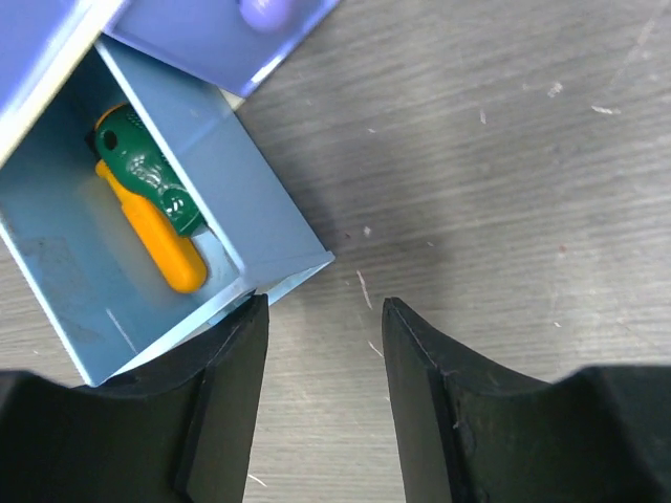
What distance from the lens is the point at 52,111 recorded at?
182 mm

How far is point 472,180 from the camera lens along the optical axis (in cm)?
16.0

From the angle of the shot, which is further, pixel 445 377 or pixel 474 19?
pixel 474 19

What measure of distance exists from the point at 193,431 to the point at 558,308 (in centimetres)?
13.8

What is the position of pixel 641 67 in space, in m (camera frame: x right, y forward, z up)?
(0.106, 0.139, 0.064)

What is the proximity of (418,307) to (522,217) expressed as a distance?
0.053m

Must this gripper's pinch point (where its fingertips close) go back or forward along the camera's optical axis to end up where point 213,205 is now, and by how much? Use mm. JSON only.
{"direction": "back", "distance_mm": 26}

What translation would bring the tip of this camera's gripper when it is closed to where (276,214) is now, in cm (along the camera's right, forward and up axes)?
(-1.9, 1.0, 3.4)

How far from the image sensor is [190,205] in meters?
0.164

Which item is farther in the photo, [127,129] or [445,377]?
[127,129]

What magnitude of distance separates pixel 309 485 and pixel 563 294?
5.63 inches

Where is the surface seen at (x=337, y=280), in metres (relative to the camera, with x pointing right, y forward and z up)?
(0.003, 0.182, -0.011)

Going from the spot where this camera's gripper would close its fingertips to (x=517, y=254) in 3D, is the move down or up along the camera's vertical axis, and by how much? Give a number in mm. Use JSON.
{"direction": "up", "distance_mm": 19}

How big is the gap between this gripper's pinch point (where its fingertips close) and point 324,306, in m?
0.036

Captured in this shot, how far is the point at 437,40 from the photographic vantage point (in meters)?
0.159

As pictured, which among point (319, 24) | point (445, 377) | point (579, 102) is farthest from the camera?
point (319, 24)

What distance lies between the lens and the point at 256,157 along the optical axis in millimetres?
177

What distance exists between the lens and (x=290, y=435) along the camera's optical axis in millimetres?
197

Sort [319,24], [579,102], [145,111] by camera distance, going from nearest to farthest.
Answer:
1. [145,111]
2. [579,102]
3. [319,24]

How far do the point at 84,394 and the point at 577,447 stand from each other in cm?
4.8

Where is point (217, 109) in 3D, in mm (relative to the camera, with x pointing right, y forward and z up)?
(-46, 169, 61)

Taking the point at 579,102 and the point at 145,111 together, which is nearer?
the point at 145,111

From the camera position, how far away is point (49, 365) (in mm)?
246

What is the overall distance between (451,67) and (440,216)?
0.058 metres

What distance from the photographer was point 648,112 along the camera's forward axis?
14.0 cm

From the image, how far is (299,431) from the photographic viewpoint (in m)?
0.195

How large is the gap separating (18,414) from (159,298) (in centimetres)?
14.8
